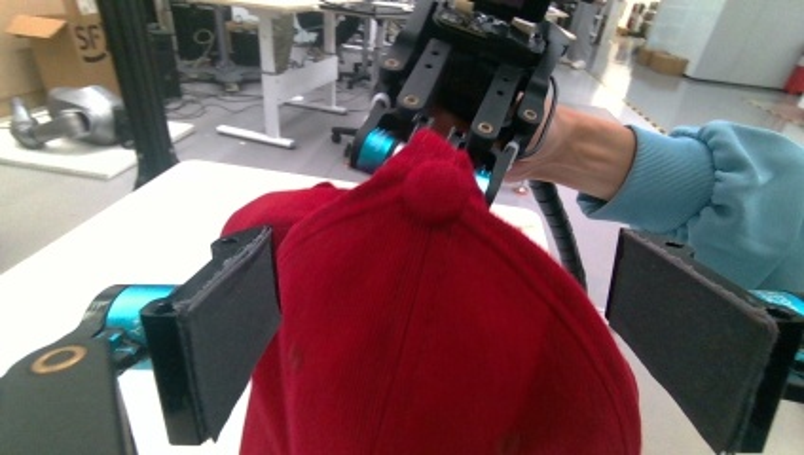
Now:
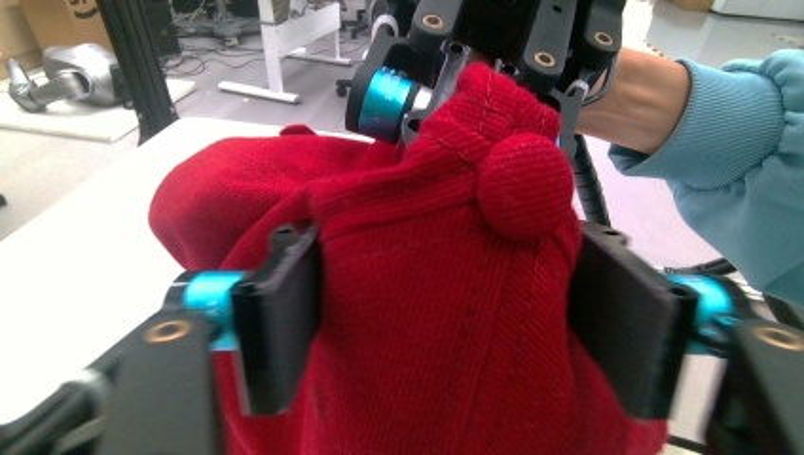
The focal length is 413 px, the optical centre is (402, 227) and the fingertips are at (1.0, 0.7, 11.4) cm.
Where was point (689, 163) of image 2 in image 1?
[640, 210]
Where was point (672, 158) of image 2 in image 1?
[625, 205]
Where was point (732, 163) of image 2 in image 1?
[676, 212]
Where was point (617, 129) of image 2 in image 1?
[578, 179]
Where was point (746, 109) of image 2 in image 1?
[682, 167]
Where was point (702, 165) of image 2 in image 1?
[652, 212]
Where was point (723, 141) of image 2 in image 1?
[665, 192]
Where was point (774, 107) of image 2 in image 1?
[707, 166]
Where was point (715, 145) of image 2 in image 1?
[659, 195]
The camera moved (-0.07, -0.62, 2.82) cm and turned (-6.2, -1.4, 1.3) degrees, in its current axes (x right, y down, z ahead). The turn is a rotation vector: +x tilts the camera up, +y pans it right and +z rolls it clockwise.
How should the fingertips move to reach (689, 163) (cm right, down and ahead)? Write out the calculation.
Same point in image 1: (640, 210)
Lens distortion: small
Corrected for the turn = (640, 210) rotated by (6.2, 1.4, -1.3) degrees = (655, 159)
Disparity in x = 655 - 689 = -34 px
Pixels from centre = 655 - 402 = 253 px
Depth = (focal length * move right - pixels from centre * move ahead) / disparity = (413 * (-0.07) - 253 * 2.82) / (-34) = (-28.91 - 713.46) / (-34) = -742.37 / (-34) = 21.8 cm
Right of the camera ~ 15.3 cm
Down from the camera ~ -3.4 cm
Offset = (right, down, depth) - fingertips = (15.3, -3.4, 21.8) - (1.0, 0.7, 11.4) = (14.3, -4.1, 10.4) cm
Would closing now pinch that exact spot? no
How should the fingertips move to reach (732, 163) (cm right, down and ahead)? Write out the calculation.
Same point in image 1: (676, 212)
Lens distortion: small
Corrected for the turn = (676, 212) rotated by (6.2, 1.4, -1.3) degrees = (693, 160)
Disparity in x = 693 - 732 = -39 px
Pixels from centre = 693 - 402 = 291 px
Depth = (focal length * move right - pixels from centre * move ahead) / disparity = (413 * (-0.07) - 291 * 2.82) / (-39) = (-28.91 - 820.62) / (-39) = -849.53 / (-39) = 21.8 cm
Right of the camera ~ 17.7 cm
Down from the camera ~ -3.4 cm
Offset = (right, down, depth) - fingertips = (17.7, -3.4, 21.8) - (1.0, 0.7, 11.4) = (16.7, -4.1, 10.4) cm
Would closing now pinch that exact spot? no
